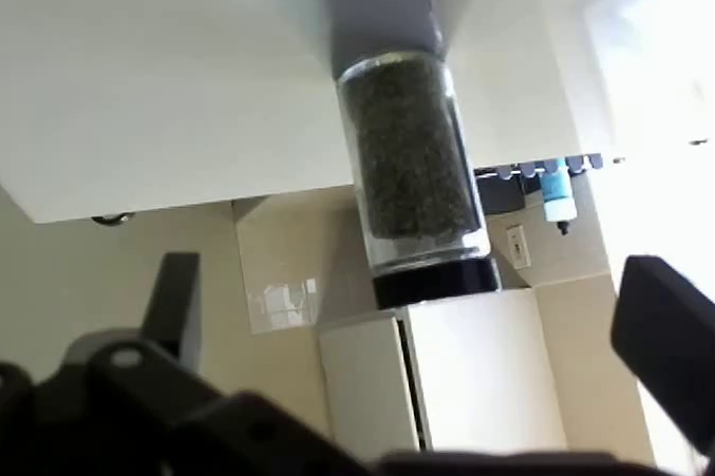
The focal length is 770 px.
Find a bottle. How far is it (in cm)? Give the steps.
Position in the image: (408, 147)
Opposite edges: (387, 51), (438, 297)
Size in the image = √((438 - 387)² + (297 - 51)²) = 251 px
Actual size ≈ 8.8 cm
Distance from the camera = focal length × actual size / size in the image = 770 × 8.8 / 251 = 27.0 cm
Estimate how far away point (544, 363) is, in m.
2.099
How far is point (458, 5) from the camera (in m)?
0.244
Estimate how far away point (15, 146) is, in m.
0.317
